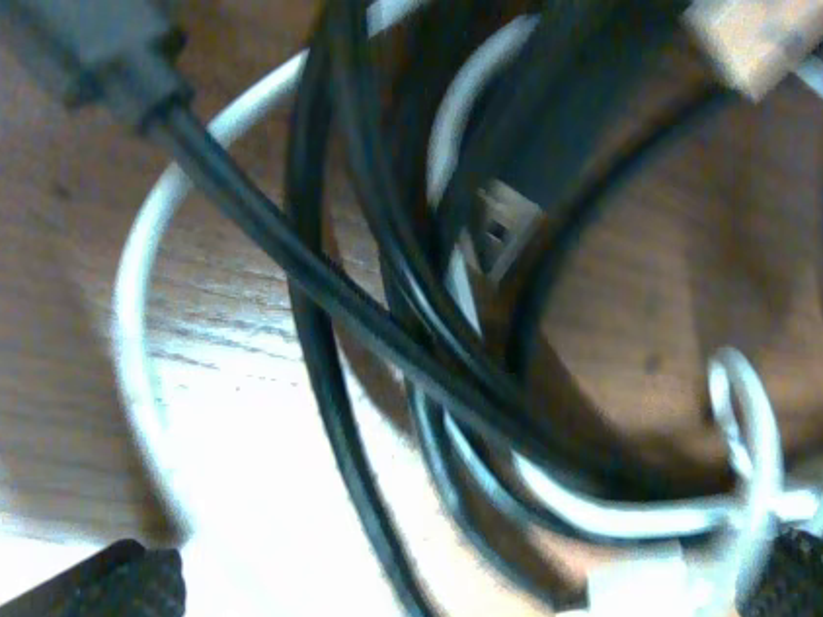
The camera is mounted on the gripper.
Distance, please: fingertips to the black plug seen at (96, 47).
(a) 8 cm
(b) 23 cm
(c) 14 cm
a
